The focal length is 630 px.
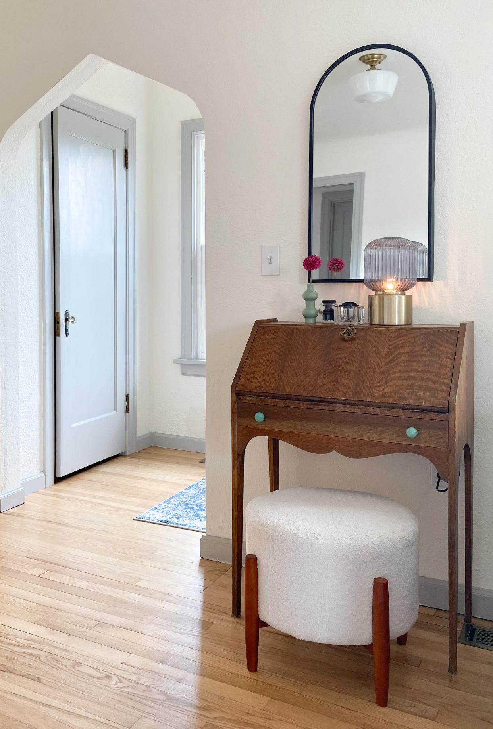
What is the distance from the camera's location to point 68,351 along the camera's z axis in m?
3.71

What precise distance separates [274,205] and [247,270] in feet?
0.92

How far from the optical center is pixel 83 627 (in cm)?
213

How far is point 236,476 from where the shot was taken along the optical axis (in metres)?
2.19

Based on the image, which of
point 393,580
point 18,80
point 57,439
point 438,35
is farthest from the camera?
point 57,439

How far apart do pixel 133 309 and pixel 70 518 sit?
1.63 metres

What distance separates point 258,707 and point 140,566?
101cm

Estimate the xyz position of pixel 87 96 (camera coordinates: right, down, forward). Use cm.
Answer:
(-96, -162, 379)

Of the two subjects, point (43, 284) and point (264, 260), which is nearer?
point (264, 260)

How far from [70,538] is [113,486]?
793mm

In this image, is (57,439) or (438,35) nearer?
(438,35)

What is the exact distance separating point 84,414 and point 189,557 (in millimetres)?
1494

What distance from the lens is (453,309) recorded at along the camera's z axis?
222 cm

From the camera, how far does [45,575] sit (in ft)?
8.27

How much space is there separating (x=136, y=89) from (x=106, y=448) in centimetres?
242

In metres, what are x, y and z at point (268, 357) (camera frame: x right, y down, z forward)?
(0.08, -0.02, 2.16)

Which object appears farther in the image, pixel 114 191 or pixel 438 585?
pixel 114 191

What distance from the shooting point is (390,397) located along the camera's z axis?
1896mm

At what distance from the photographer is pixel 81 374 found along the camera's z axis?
12.6ft

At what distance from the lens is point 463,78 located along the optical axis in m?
2.12

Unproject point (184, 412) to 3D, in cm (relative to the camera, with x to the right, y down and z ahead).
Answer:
(-45, 34, 451)

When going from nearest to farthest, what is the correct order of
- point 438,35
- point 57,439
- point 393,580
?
point 393,580 < point 438,35 < point 57,439

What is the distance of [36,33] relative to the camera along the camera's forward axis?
9.67 feet
